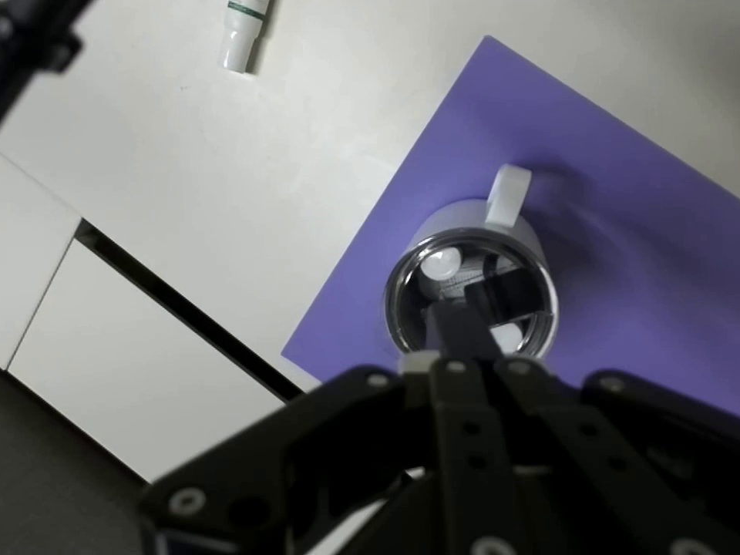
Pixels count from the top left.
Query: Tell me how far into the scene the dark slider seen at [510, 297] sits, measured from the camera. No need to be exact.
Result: 28 cm
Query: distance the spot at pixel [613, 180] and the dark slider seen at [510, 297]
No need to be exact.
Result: 12 cm
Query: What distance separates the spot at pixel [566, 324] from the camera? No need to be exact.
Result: 37 cm
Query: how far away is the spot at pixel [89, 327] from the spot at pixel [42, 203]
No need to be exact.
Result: 10 cm
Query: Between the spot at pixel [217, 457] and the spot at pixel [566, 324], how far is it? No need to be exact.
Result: 32 cm
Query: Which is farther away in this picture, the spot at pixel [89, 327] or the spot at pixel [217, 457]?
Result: the spot at pixel [89, 327]
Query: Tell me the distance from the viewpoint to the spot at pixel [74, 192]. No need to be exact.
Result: 42 cm
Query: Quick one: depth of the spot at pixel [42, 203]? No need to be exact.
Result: 43 cm
